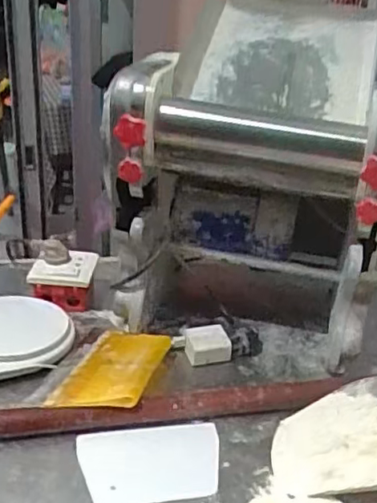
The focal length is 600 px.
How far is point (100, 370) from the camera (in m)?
0.714
